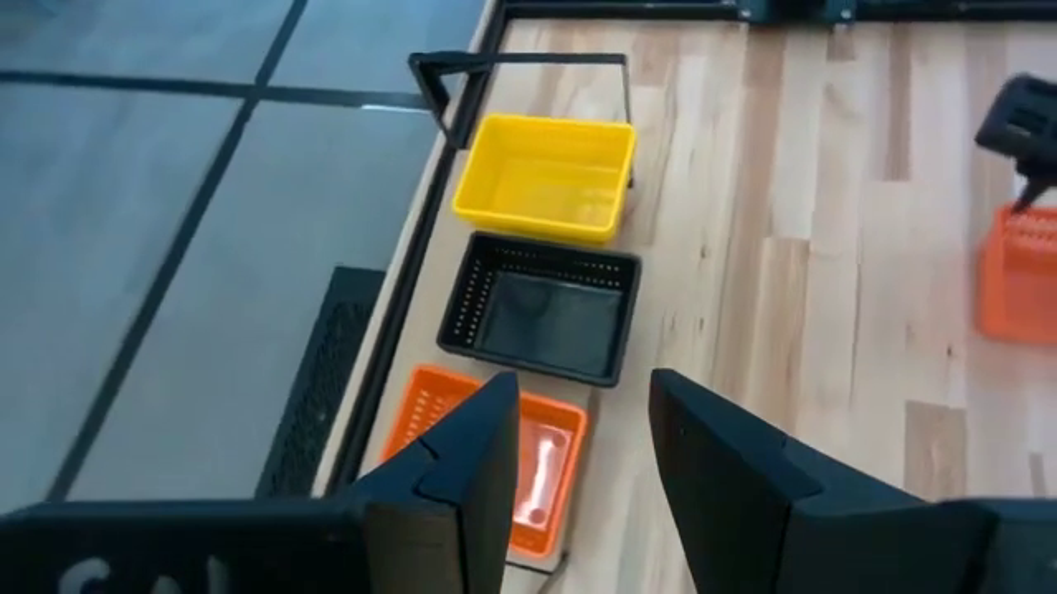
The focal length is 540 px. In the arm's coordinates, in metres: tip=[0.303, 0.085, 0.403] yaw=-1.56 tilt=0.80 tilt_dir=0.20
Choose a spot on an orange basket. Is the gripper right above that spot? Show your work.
Orange basket: at (552, 428)
Where the gripper would land: (636, 512)
Gap right in the image ≈ -0.067 m
Gap up in the image ≈ 0.069 m
Image right, in the arm's axes = (cos(yaw), sin(yaw)) = (cos(-1.56), sin(-1.56)) = (0.011, -1.000)
Image up, in the arm's axes = (-sin(yaw), cos(yaw)) = (1.000, 0.011)
Move = gap right * image right + gap up * image up = -0.067 * (0.011, -1.000) + 0.069 * (1.000, 0.011) = (0.068, 0.068) m
New position = tip + move = (0.303, 0.085) + (0.068, 0.068) = (0.371, 0.153) m
Length of the move = sqrt(0.068^2 + 0.068^2) = 0.096 m
Lined up (within 0.02 m)? 0.096 >= 0.02, so no
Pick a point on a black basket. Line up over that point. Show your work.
Black basket: at (540, 304)
Where the gripper would land: (636, 512)
Gap right in the image ≈ -0.075 m
Gap up in the image ≈ 0.186 m
Image right, in the arm's axes = (cos(yaw), sin(yaw)) = (cos(-1.56), sin(-1.56)) = (0.011, -1.000)
Image up, in the arm's axes = (-sin(yaw), cos(yaw)) = (1.000, 0.011)
Move = gap right * image right + gap up * image up = -0.075 * (0.011, -1.000) + 0.186 * (1.000, 0.011) = (0.185, 0.077) m
New position = tip + move = (0.303, 0.085) + (0.185, 0.077) = (0.488, 0.162) m
Length of the move = sqrt(0.185^2 + 0.077^2) = 0.200 m
Lined up to begin with (within 0.02 m)? 0.200 >= 0.02, so no
